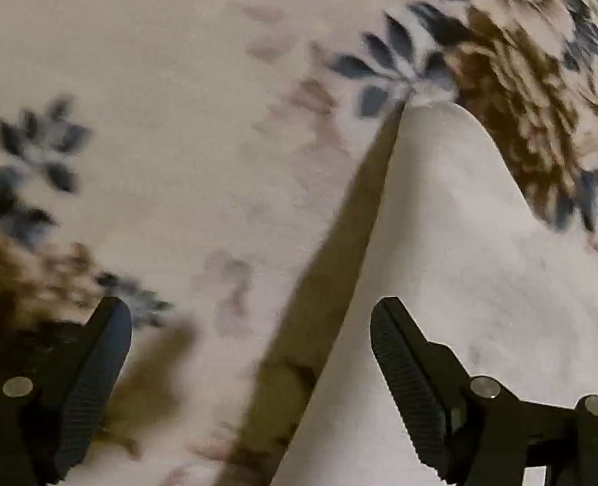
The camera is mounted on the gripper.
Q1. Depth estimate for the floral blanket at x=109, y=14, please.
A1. approximately 166 millimeters

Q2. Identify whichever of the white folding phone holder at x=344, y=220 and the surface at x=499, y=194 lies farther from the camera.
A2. white folding phone holder not found

